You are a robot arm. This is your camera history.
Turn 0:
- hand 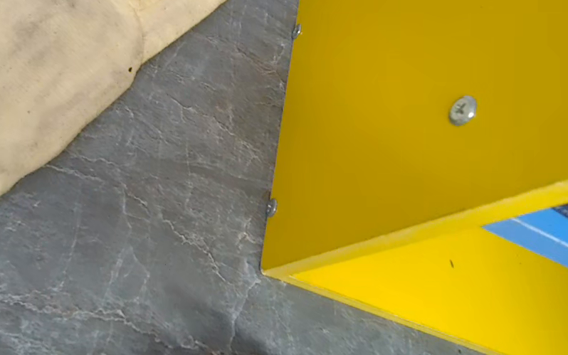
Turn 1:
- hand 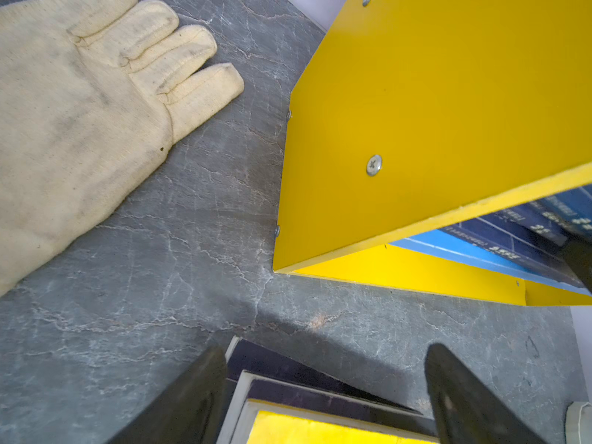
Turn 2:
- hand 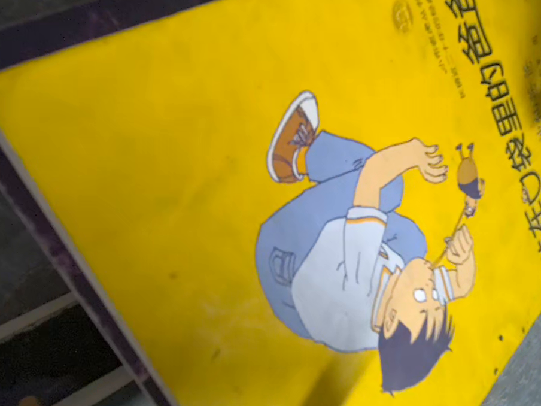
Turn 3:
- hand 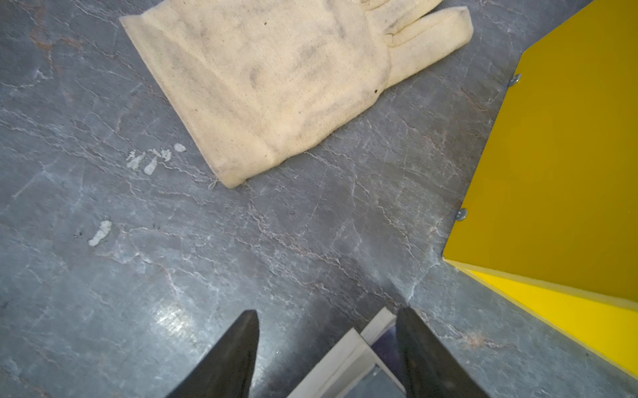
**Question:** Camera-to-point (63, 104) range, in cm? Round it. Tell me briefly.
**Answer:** 15 cm from the camera.

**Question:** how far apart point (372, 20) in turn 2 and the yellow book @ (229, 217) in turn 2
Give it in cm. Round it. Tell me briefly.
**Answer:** Around 7 cm.

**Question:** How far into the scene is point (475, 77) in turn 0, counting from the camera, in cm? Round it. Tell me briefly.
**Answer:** The depth is 19 cm.

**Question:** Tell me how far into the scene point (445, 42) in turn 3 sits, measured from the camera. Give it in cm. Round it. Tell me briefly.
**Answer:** Maybe 19 cm.

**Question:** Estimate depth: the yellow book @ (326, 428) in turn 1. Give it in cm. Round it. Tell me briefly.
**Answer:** It's 15 cm away.

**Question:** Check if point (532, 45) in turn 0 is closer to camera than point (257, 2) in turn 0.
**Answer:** yes

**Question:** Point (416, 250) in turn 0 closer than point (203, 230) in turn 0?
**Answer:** no

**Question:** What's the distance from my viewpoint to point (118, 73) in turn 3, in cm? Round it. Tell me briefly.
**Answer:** It's roughly 15 cm from the lens.

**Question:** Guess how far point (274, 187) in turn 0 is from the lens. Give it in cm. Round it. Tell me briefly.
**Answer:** Approximately 30 cm.

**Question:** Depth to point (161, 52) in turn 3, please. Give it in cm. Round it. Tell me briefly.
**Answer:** Its depth is about 15 cm.

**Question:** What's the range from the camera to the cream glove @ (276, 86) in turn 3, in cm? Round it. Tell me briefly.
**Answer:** Close to 16 cm.

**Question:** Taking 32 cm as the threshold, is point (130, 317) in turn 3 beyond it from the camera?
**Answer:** no

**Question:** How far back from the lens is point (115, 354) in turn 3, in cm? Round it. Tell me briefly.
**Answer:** 14 cm from the camera.

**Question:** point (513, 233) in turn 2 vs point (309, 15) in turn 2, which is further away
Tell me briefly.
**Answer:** Point (513, 233) in turn 2 is deeper.

